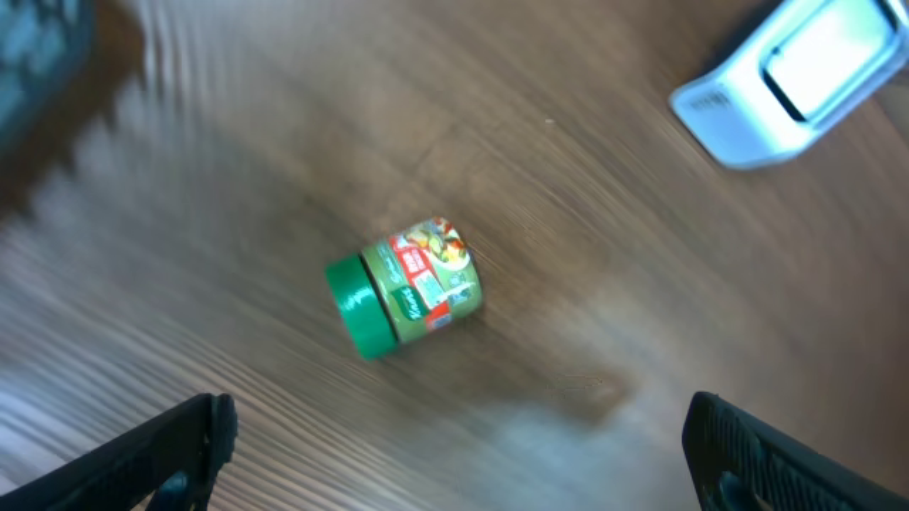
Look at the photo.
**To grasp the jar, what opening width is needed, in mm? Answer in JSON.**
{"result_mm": 81}

